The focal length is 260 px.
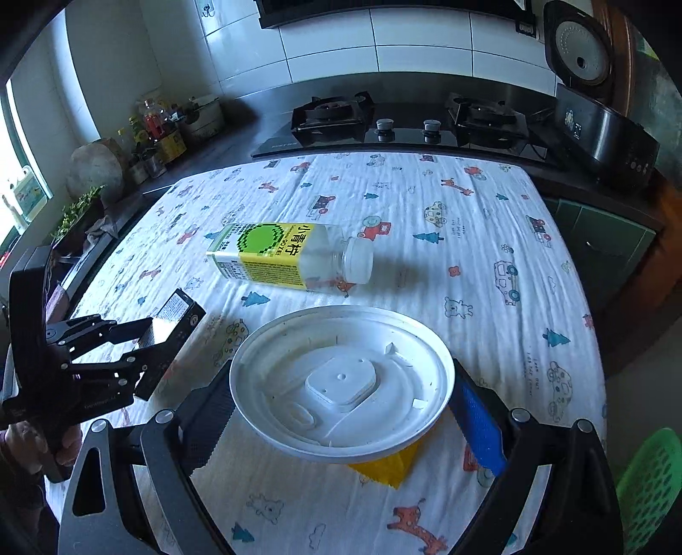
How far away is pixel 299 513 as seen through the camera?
127 millimetres

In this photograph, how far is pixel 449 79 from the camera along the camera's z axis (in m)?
0.603

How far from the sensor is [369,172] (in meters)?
0.369

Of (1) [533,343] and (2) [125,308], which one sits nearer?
(1) [533,343]

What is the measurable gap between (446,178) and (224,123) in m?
0.964

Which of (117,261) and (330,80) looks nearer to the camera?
(117,261)

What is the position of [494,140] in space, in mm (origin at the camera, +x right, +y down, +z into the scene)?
(356, -346, 456)

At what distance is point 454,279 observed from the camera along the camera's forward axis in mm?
225

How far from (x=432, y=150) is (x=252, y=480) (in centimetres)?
56.2

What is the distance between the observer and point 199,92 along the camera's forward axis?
781 millimetres

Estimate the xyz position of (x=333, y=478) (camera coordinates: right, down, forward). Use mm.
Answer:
(-4, 124, 141)

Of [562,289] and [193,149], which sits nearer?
[562,289]

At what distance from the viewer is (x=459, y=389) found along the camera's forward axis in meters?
0.091

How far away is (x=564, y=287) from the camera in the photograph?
0.195 metres

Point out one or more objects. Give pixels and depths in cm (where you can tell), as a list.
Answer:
- green mesh basket (648, 483)
- rice cooker (597, 128)
- clear bottle (290, 256)
- box (177, 314): 19.9 cm
- cartoon-print cloth (469, 256): 23.9 cm
- round white plastic lid (341, 380): 11.0 cm

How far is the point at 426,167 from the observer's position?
0.361m

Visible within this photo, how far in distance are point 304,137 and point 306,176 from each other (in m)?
0.266

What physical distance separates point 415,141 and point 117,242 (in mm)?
862
